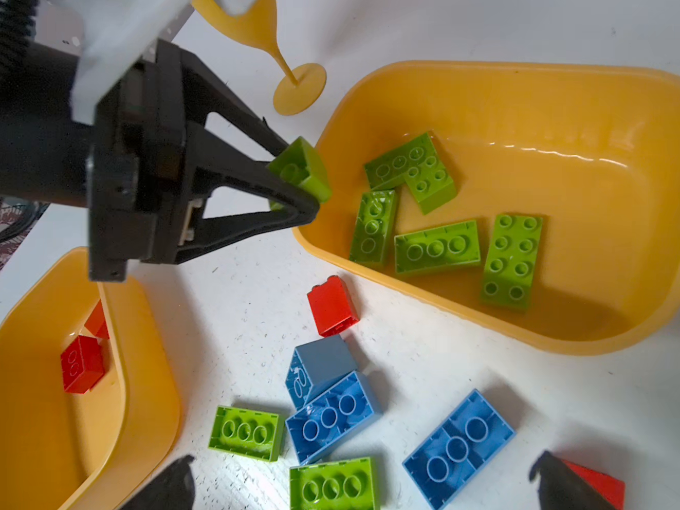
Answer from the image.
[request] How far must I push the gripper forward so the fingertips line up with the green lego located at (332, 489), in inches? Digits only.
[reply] 3.6
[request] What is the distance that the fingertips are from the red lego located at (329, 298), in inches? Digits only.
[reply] 7.7
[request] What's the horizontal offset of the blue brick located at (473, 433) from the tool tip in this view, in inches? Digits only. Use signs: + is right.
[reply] 2.6
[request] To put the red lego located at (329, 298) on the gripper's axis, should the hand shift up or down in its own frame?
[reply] down
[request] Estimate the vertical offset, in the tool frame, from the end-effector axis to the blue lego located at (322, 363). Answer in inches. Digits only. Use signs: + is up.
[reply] -3.1
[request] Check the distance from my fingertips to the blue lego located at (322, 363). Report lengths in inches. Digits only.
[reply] 6.3
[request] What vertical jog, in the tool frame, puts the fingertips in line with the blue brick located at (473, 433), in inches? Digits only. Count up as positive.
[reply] -3.3
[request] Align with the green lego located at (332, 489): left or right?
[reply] left
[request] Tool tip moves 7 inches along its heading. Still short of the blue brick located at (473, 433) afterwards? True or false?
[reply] False.
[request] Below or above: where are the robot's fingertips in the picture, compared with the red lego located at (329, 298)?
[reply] Below.
